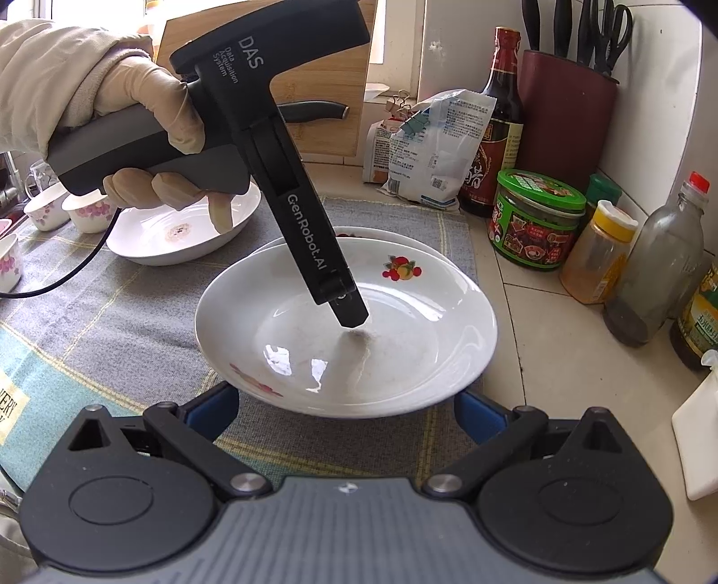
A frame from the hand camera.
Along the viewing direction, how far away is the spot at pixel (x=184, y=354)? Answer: 8.8 in
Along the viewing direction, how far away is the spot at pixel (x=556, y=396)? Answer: 8.0 in
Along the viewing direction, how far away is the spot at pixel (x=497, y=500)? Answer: 1.8 in
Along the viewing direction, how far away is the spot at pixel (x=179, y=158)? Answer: 5.8 in
